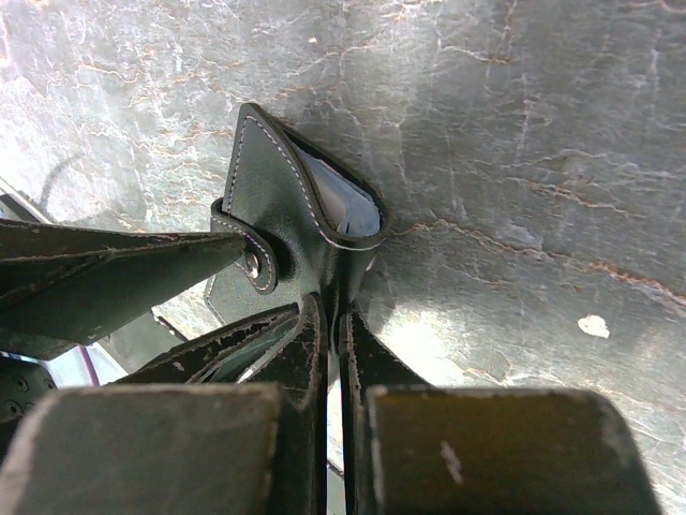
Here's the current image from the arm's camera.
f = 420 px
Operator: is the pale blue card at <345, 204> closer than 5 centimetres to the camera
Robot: no
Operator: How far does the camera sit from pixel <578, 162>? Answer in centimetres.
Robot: 9.5 centimetres
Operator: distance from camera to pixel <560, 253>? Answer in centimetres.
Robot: 10.5 centimetres
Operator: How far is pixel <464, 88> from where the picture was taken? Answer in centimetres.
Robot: 10.4 centimetres
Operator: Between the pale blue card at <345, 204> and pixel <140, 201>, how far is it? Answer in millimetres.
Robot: 167 millimetres
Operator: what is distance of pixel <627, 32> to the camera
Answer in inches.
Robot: 3.2 inches
